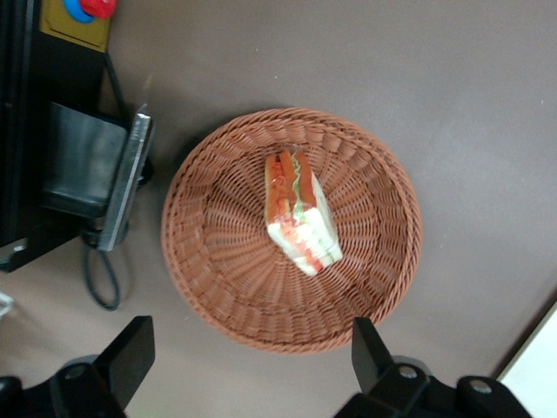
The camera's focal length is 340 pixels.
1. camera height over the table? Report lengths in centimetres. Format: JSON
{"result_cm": 41.4}
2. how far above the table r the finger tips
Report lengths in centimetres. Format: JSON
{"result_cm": 27.2}
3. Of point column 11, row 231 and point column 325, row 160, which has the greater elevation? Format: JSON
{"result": "point column 11, row 231"}
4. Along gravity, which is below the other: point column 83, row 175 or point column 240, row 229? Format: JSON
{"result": "point column 240, row 229"}
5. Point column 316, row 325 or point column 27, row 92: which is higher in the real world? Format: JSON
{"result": "point column 27, row 92"}
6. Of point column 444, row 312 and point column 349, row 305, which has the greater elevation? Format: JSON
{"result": "point column 349, row 305"}
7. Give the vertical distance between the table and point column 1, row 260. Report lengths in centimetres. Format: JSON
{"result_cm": 13.8}
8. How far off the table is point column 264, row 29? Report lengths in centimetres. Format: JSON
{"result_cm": 0.0}
